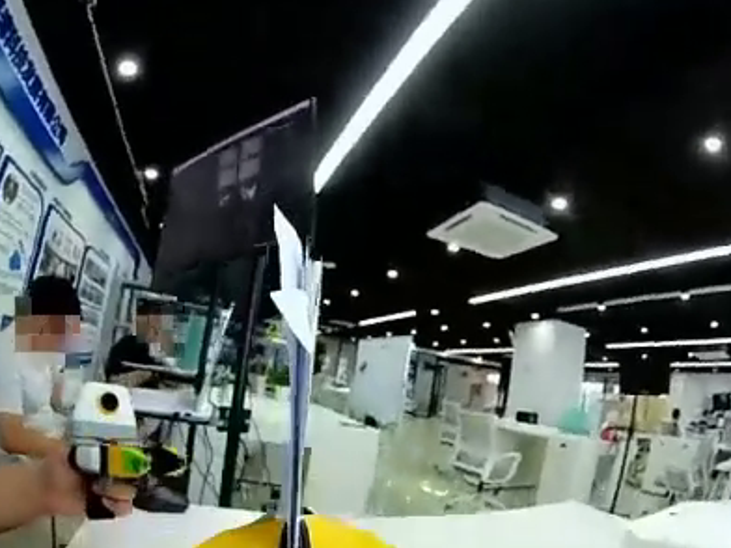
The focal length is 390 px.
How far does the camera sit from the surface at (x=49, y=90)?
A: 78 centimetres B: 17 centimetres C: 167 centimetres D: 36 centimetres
C

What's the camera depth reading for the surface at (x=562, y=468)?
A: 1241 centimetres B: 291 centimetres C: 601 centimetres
B

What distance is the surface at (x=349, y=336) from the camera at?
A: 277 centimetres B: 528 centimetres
B

